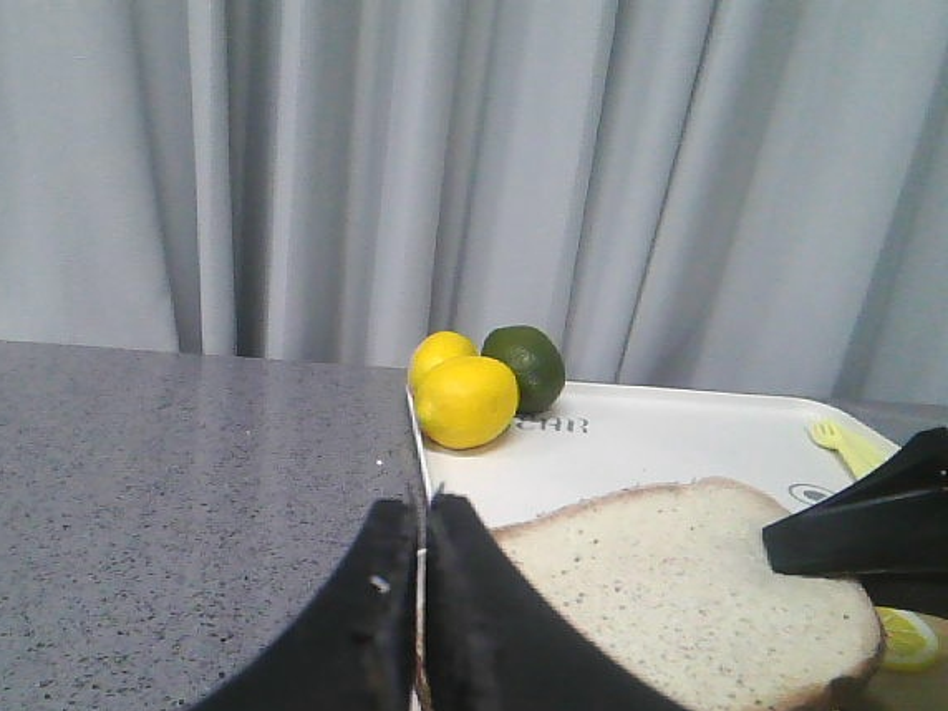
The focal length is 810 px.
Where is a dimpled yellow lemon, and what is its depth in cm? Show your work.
Location: (468, 398)
Endpoints: (415, 401), (517, 401)
Apparent size = 517 - 415 = 102 px
Physical size ~ 7.3 cm
Depth = focal length * physical size / apparent size = 810 * 7.3 / 102 = 58.0 cm
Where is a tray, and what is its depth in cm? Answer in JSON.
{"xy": [610, 438], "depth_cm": 61.6}
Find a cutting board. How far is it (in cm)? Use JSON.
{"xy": [902, 708], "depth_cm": 33.1}
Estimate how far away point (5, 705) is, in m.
0.315
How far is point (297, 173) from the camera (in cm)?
69.1
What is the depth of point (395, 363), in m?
0.748
